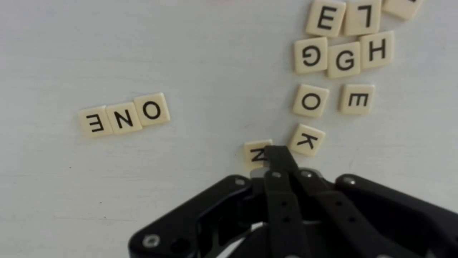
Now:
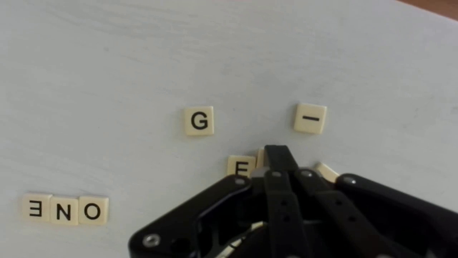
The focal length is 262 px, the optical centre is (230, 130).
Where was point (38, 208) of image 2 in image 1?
[97, 121]
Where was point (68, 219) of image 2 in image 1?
[131, 125]
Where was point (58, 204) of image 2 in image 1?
[115, 112]
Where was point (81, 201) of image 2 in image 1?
[137, 102]
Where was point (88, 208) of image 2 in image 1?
[147, 107]
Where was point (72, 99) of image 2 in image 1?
out of view
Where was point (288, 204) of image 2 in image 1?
on the gripper
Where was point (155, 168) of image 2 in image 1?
[203, 44]
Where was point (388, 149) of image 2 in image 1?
out of view
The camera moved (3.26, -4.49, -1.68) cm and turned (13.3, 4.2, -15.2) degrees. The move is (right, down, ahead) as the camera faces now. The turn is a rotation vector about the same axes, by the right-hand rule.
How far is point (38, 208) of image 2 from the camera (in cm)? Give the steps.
In image 1: (97, 121)
Lens distortion: small
With the camera's turn undone = (97, 121) rotated by (-13.3, -4.2, 15.2) degrees = (71, 143)
Parallax in y = 143 − 208 = -65 px
Pixels from centre = 143 − 130 = 13 px
Depth = (focal length × move down − pixels from centre × move ahead) ÷ parallax = (262 × (-4.49) − 13 × (-1.68)) ÷ (-65) = (-1176.38 − (-21.84)) ÷ (-65) = -1154.54 ÷ (-65) = 17.8 cm
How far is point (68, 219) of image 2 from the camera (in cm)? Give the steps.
In image 1: (131, 125)
Lens distortion: small
With the camera's turn undone = (131, 125) rotated by (-13.3, -4.2, 15.2) degrees = (104, 157)
Parallax in y = 157 − 219 = -62 px
Pixels from centre = 157 − 130 = 27 px
Depth = (focal length × move down − pixels from centre × move ahead) ÷ parallax = (262 × (-4.49) − 27 × (-1.68)) ÷ (-62) = (-1176.38 − (-45.36)) ÷ (-62) = -1131.02 ÷ (-62) = 18.2 cm
